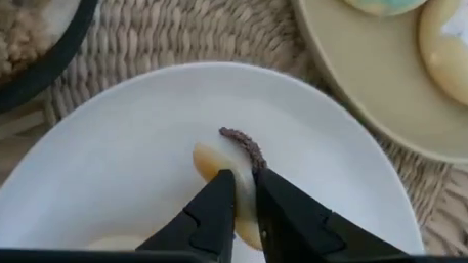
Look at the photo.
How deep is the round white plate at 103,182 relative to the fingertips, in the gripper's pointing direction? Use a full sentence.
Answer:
In the pointing direction, the distance still to close between the jaws and the round white plate at 103,182 is 21 millimeters.
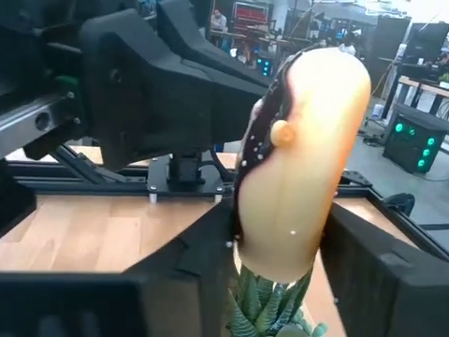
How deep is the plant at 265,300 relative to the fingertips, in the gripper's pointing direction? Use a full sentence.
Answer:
In the pointing direction, the distance still to close between the jaws and the plant at 265,300 is 76 millimeters.
